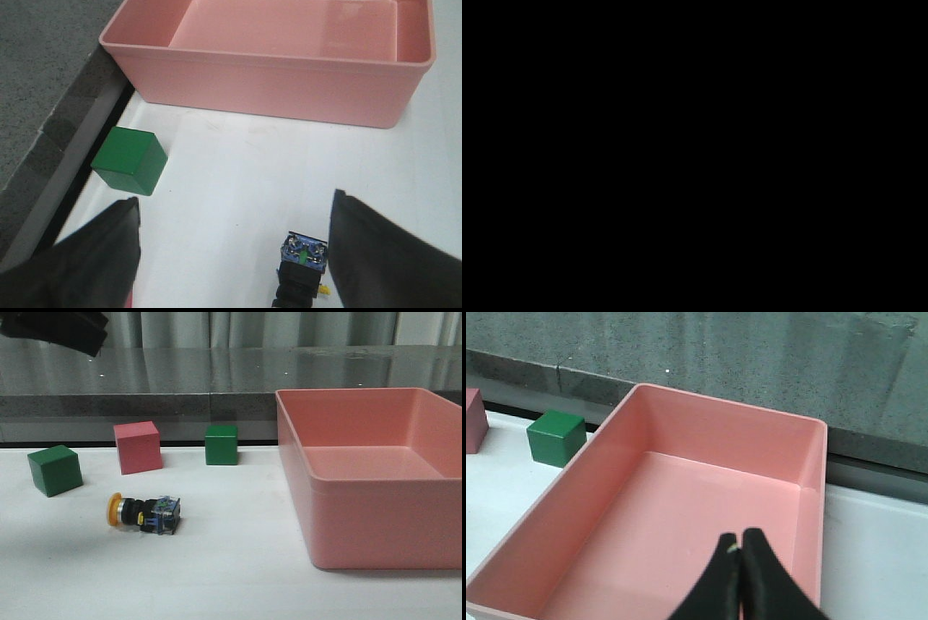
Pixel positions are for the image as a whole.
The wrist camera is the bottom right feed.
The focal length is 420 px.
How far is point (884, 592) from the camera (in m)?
0.433
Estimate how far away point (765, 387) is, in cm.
56.1
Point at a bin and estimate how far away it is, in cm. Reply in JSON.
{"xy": [818, 456], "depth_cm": 48.4}
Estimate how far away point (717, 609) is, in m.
0.076
